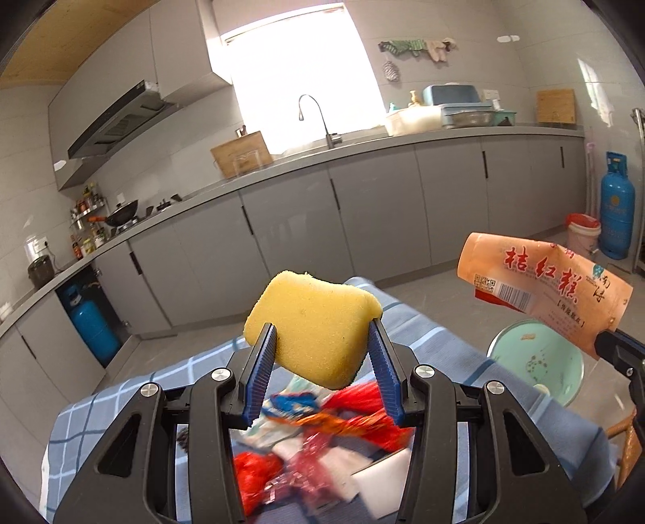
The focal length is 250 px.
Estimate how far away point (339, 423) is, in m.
0.201
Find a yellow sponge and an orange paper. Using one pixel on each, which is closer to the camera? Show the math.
Yellow sponge: pixel (321, 321), depth ~ 11.4 cm
Orange paper: pixel (491, 264), depth ~ 16.4 cm
Comparison: 11.4 < 16.4
Closer: yellow sponge
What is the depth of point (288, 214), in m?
1.144
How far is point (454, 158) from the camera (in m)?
1.016
